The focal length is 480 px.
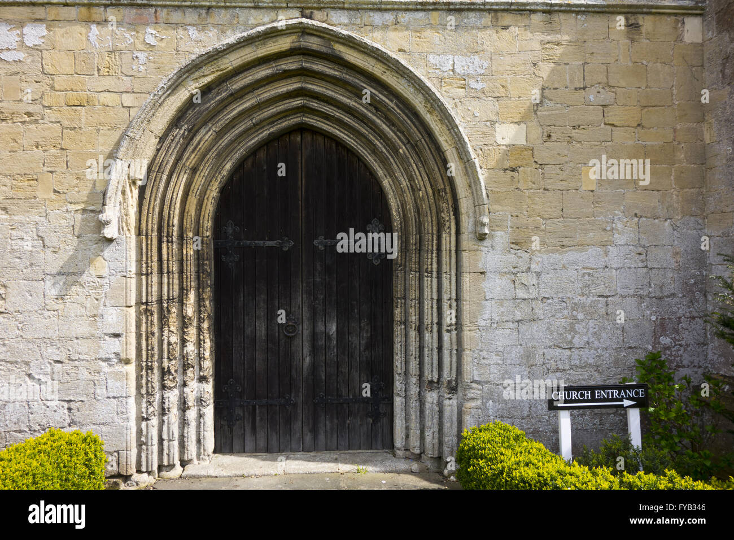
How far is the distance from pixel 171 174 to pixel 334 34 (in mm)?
1855

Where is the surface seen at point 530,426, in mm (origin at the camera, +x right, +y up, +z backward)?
(1429, -1369, -4180)

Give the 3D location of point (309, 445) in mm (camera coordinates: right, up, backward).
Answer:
(-548, -1661, -4531)

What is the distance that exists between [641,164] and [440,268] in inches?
79.9

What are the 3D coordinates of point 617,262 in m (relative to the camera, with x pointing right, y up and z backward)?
(2.24, 0.07, -4.26)

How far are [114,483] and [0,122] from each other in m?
3.13

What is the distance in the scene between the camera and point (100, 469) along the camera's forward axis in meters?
3.64

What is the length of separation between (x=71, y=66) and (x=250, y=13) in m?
1.55

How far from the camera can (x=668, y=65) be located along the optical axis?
4.30 m

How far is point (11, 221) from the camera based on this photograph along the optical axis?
3932 mm

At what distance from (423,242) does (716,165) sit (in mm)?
2665

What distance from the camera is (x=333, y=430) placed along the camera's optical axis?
4547 millimetres

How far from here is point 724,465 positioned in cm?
369

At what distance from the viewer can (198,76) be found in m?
4.05

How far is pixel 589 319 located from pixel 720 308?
3.72 feet

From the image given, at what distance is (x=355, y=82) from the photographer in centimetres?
424

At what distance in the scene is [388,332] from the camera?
458 cm
